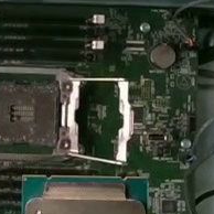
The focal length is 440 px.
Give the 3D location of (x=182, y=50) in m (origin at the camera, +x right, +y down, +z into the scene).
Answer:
(0.062, -0.048, 0.369)

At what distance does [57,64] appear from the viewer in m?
0.357

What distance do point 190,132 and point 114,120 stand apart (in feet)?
0.207

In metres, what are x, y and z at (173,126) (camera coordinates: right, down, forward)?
(0.054, 0.015, 0.371)

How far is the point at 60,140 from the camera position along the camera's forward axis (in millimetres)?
356

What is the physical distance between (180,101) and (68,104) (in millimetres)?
92

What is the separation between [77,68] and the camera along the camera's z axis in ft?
1.181

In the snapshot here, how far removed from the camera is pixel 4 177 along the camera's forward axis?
356mm

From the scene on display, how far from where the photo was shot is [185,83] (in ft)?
1.215

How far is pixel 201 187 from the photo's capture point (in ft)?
1.266

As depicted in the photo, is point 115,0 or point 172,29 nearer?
point 115,0

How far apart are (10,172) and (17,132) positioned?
0.107 feet

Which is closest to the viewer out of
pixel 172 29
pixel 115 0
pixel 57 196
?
pixel 57 196

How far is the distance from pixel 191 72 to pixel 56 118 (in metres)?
0.117

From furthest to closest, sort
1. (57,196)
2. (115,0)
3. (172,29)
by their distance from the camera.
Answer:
(172,29), (115,0), (57,196)

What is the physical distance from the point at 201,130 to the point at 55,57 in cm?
13.6

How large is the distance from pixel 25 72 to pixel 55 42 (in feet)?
0.113

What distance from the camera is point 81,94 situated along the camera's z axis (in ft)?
1.182

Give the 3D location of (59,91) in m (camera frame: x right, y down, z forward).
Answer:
(-0.039, -0.013, 0.356)

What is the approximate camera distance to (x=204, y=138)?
384mm

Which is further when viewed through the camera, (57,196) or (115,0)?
(115,0)

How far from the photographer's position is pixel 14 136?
13.95 inches
